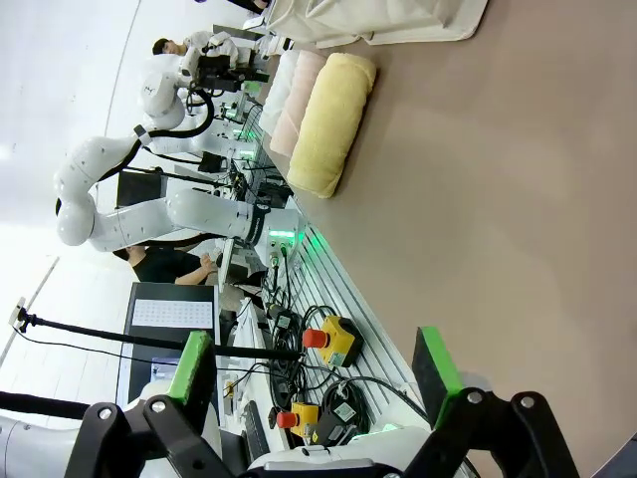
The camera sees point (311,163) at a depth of 0.51 m.
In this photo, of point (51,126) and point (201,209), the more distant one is point (51,126).
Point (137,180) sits 2.34 m from the camera.
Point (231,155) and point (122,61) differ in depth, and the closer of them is point (231,155).
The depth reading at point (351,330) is 0.70 m.
